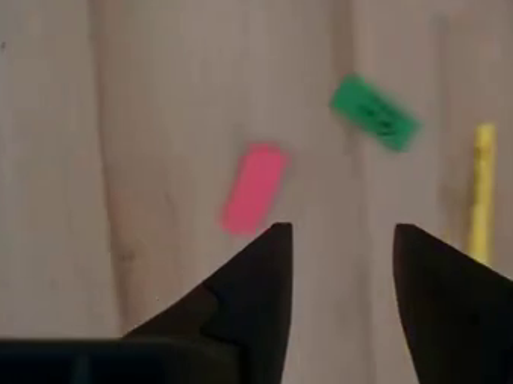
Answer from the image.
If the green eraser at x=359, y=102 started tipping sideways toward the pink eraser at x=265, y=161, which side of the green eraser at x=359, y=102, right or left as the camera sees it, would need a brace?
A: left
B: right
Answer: A: left
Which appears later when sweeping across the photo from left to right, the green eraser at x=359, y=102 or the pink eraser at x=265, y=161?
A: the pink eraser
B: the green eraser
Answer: B: the green eraser
